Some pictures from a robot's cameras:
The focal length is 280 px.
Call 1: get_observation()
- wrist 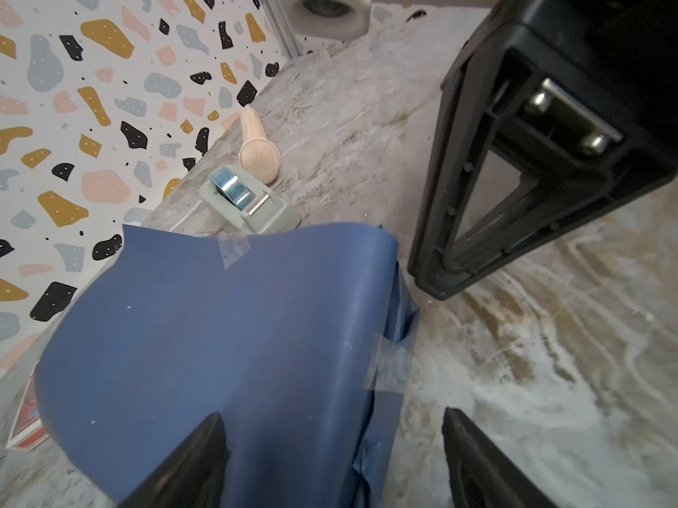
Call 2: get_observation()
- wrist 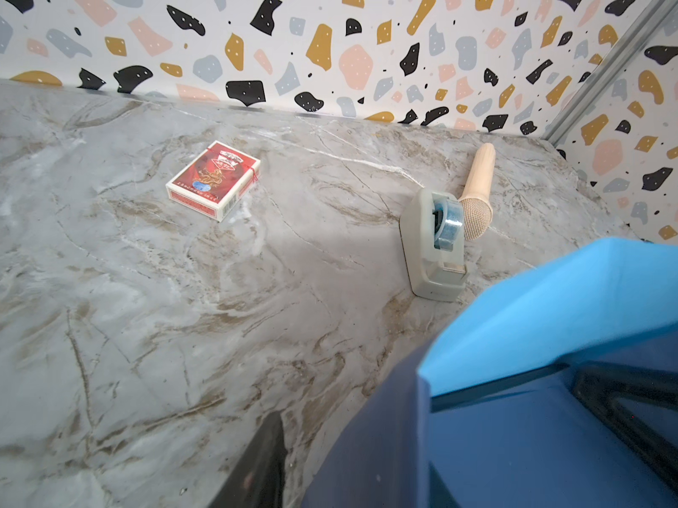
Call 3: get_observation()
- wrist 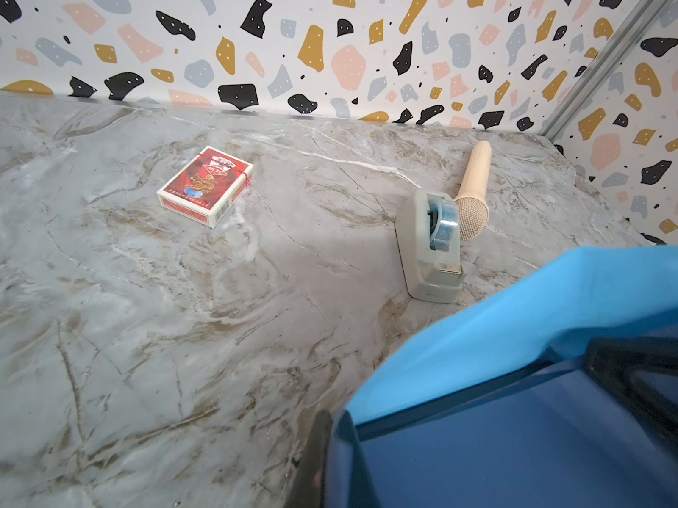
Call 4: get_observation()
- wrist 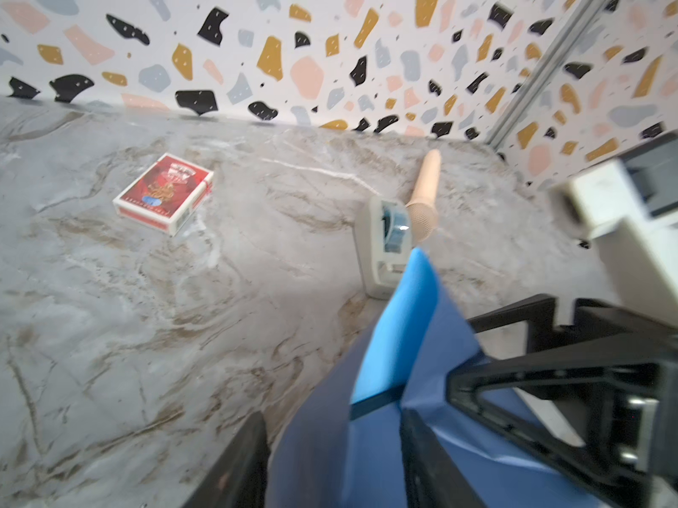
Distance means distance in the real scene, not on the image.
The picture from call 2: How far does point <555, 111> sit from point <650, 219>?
27.1 cm

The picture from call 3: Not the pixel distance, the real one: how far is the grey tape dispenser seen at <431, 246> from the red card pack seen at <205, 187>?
24.5 cm

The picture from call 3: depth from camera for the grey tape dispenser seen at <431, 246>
30.3 cm

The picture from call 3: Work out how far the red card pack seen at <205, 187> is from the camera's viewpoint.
29.9 cm

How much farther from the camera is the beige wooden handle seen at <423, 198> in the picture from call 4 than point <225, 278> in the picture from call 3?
13.0 cm

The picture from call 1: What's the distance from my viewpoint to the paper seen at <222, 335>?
13.3 cm

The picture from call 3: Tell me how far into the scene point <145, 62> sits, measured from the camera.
38.8 cm

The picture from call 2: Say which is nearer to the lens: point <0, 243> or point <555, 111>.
Point <0, 243>

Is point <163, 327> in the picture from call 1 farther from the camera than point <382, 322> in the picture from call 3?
No

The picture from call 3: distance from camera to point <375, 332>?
26.8 cm

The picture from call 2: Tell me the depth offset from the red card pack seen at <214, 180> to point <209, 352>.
-8.1 cm

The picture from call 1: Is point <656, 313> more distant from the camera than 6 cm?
Yes

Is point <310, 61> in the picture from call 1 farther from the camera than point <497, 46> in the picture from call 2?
Yes

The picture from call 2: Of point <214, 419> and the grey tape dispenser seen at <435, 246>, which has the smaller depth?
Point <214, 419>

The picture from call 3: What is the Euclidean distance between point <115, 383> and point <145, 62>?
38.8 cm

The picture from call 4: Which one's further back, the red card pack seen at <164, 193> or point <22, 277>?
The red card pack seen at <164, 193>

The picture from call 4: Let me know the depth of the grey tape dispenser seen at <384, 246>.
33.0 cm

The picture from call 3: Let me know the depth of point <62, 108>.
34.7 cm

